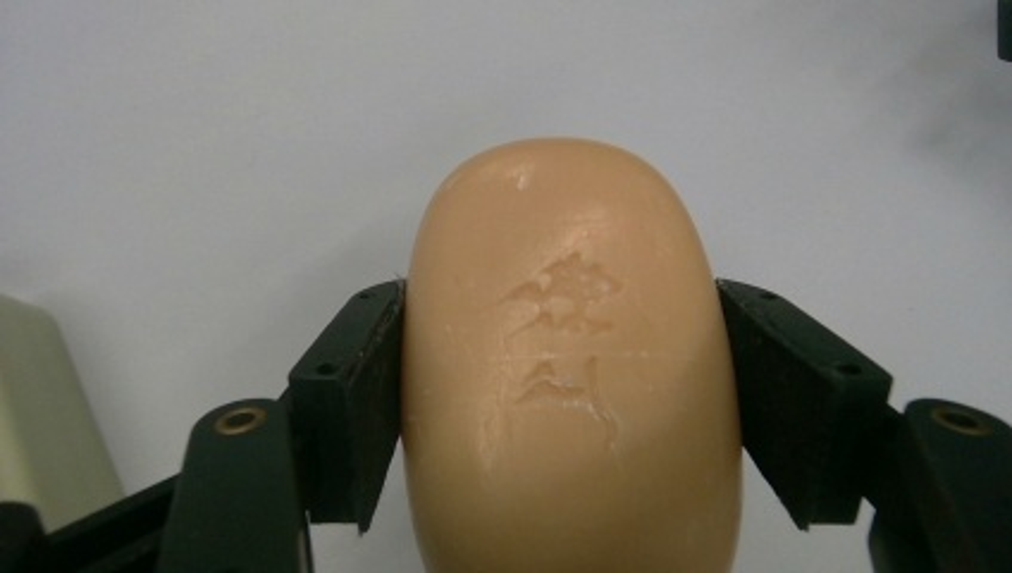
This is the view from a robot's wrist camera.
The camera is 16.5 cm above the table.
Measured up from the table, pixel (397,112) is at 0.0 cm.
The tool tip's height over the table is 5.9 cm.
